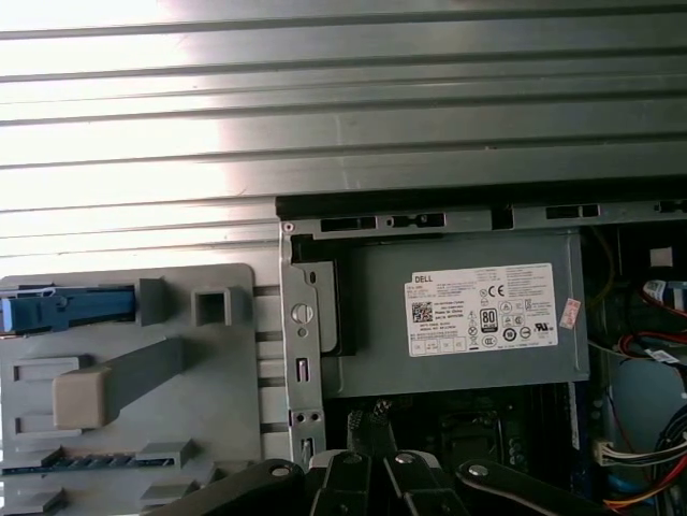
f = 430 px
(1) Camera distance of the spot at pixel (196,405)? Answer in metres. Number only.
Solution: 0.361
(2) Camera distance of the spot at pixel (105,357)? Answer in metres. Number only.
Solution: 0.359
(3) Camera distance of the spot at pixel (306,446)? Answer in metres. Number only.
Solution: 0.198
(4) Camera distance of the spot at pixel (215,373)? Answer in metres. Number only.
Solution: 0.362
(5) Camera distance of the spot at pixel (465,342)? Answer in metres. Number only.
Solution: 0.215
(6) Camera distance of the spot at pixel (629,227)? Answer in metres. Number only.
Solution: 0.222
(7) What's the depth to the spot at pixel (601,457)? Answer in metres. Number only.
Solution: 0.330
